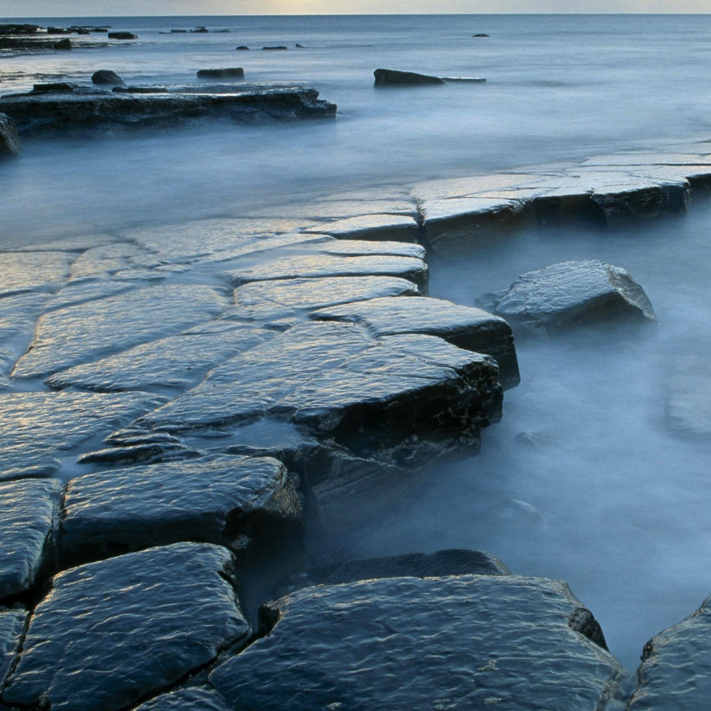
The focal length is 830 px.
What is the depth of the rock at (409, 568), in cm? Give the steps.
Opposite edges: (309, 573), (502, 563)
Physical span ≈ 36.6 cm
Span in pixels = √((502 - 309)² + (573 - 563)²) = 193 px
Depth = focal length · physical span / span in pixels = 830 · 36.6 / 193 = 157.4 cm
